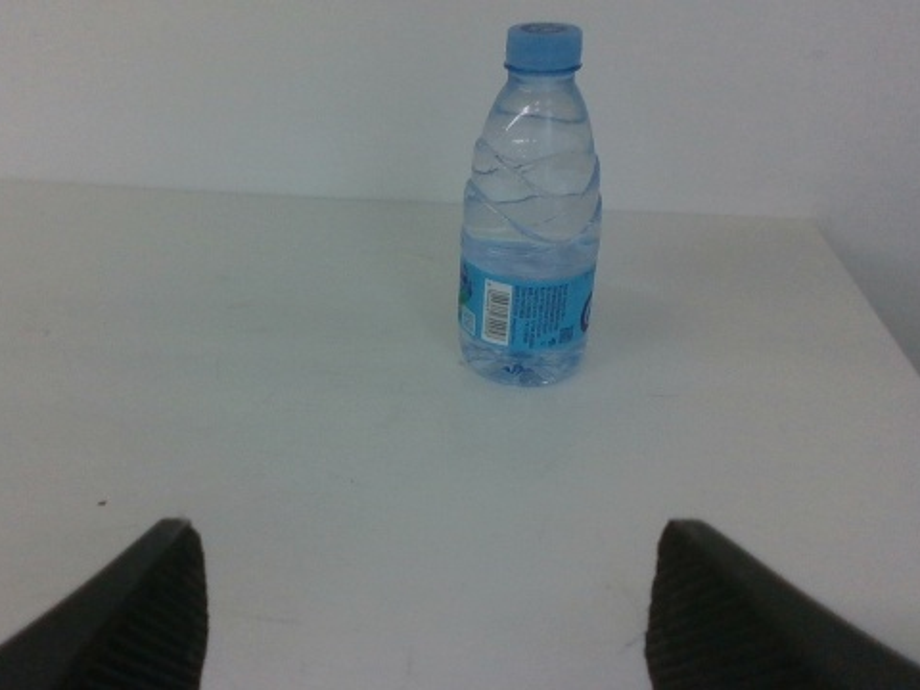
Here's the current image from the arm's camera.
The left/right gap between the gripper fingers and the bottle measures 2.1 in to the right.
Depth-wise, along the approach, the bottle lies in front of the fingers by 10.8 in.
